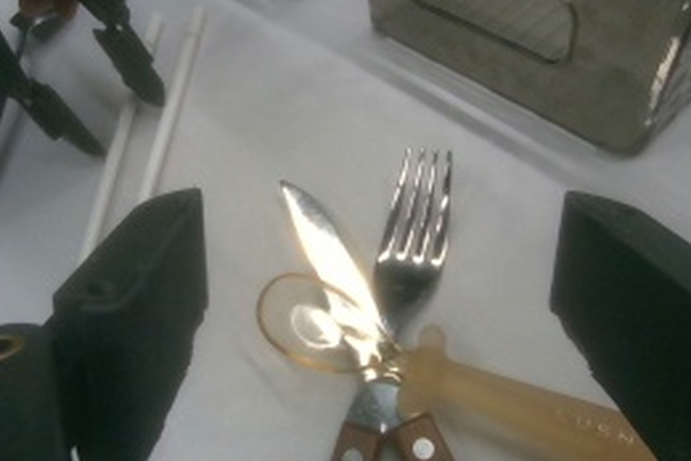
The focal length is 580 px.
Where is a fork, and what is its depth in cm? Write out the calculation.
Position in the image: (416, 234)
Edge pixels: (386, 233), (445, 248)
Size in pixels = √((445 - 386)² + (248 - 233)²) = 61 px
True size ≈ 2.3 cm
Depth = focal length · true size / size in pixels = 580 · 2.3 / 61 = 21.9 cm
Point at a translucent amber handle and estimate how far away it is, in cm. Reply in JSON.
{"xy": [578, 433], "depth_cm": 15.4}
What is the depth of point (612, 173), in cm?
22.7
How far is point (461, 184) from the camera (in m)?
0.235
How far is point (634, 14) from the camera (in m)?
0.186
